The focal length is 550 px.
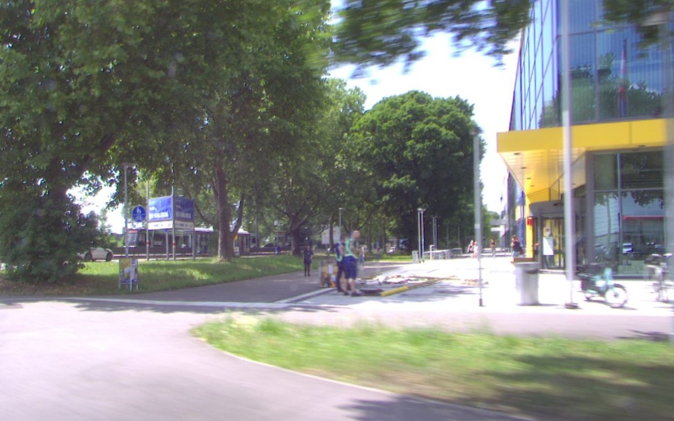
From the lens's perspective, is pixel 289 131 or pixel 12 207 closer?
pixel 12 207

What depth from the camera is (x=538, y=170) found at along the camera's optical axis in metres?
25.4

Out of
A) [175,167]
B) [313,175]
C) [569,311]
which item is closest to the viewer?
[569,311]

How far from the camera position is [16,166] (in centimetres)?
1792

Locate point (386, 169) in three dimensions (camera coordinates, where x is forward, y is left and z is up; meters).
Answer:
(59.08, -5.07, 4.08)

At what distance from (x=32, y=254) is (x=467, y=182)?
160 ft

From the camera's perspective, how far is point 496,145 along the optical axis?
67.4ft

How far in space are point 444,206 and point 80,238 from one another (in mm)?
48741

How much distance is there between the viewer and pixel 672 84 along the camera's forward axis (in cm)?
833

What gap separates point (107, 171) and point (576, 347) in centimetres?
2126

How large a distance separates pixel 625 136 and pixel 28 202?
20552mm

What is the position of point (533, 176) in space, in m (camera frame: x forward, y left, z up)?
(27.82, -9.33, 1.51)

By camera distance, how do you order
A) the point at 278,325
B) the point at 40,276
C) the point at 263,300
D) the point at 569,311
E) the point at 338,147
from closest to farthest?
the point at 278,325
the point at 569,311
the point at 263,300
the point at 40,276
the point at 338,147

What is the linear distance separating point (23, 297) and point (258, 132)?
48.8 feet

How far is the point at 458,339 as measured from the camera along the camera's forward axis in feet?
28.3

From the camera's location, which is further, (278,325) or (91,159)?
(91,159)

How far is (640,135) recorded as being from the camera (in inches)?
768

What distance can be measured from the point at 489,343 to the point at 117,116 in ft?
46.9

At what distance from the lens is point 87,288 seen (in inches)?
730

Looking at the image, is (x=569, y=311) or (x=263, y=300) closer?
(x=569, y=311)

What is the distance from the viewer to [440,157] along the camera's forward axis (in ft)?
184

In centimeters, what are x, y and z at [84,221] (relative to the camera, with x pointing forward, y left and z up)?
(1953, 936, -40)

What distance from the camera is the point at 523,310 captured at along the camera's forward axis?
42.3 ft
